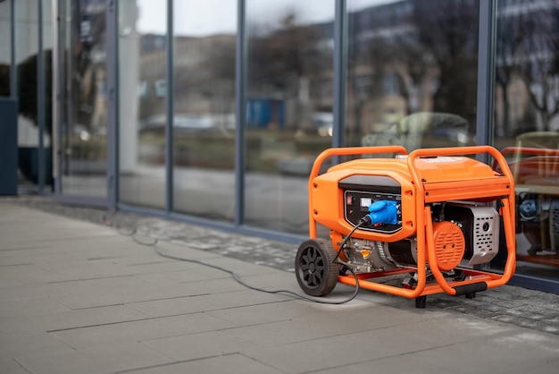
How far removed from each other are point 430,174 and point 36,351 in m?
2.59

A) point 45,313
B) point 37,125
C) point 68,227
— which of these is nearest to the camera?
point 45,313

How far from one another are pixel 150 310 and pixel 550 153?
138 inches

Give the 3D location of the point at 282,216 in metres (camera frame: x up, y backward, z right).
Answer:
(-0.33, -9.21, 0.04)

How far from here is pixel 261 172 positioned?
31.5 feet

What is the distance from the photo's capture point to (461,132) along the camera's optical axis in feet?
26.3

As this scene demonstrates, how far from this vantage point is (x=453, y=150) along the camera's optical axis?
18.0 ft

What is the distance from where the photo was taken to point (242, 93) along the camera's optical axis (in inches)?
366

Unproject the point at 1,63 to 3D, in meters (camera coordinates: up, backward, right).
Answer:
(2.10, -14.05, -4.76)

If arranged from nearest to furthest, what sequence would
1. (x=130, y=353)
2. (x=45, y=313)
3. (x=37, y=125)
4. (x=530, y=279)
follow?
(x=130, y=353) < (x=45, y=313) < (x=530, y=279) < (x=37, y=125)

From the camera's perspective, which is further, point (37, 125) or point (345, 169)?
point (37, 125)

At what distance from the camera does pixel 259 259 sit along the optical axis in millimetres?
7426

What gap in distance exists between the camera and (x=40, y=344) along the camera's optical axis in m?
4.45

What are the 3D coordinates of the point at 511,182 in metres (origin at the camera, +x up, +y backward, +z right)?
(0.03, -5.57, 1.57)

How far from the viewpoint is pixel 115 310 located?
530cm

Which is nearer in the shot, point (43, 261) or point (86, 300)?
point (86, 300)

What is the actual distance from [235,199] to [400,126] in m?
2.07

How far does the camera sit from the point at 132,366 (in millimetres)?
4066

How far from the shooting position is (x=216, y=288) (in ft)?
20.0

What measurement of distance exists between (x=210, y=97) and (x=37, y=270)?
412 cm

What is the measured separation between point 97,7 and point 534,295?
26.8ft

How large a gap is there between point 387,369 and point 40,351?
181 centimetres

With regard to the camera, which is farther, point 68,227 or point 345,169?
point 68,227
